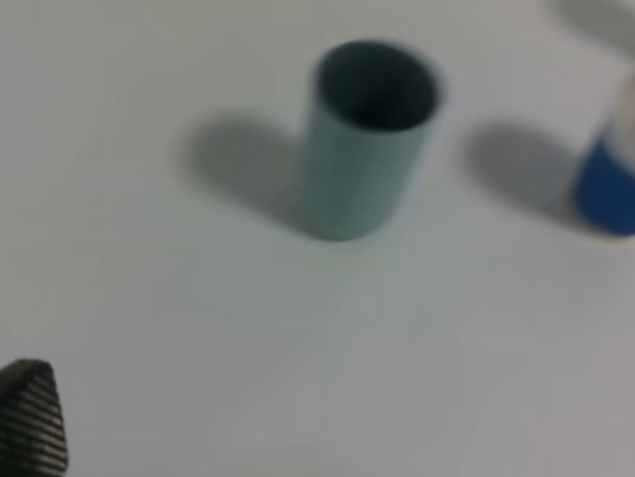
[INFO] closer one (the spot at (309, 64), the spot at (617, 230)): The spot at (617, 230).
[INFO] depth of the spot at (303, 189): 0.41 meters.
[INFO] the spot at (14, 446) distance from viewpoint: 0.10 meters.
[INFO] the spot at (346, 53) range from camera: 0.37 meters.
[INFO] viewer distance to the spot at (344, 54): 0.37 meters.
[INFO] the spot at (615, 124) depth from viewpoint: 0.38 meters.
